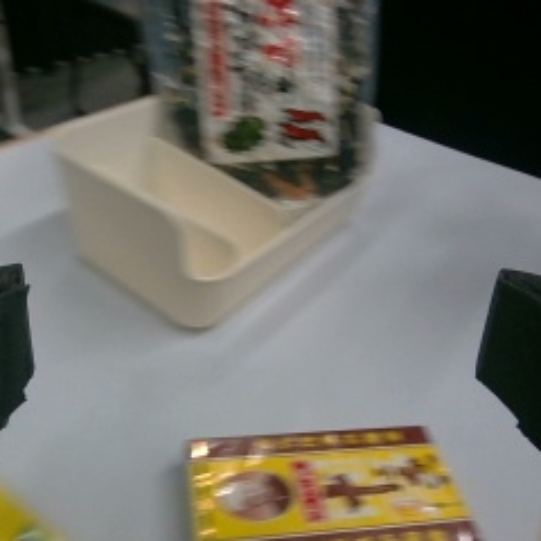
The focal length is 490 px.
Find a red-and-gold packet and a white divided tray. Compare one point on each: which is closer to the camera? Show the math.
Red-and-gold packet: pixel (343, 485), depth ≈ 21.7 cm
White divided tray: pixel (183, 235), depth ≈ 25.5 cm
Depths: 21.7 < 25.5
Closer: red-and-gold packet
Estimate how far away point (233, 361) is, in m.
0.297
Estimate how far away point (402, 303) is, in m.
0.351
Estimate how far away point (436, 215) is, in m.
0.449
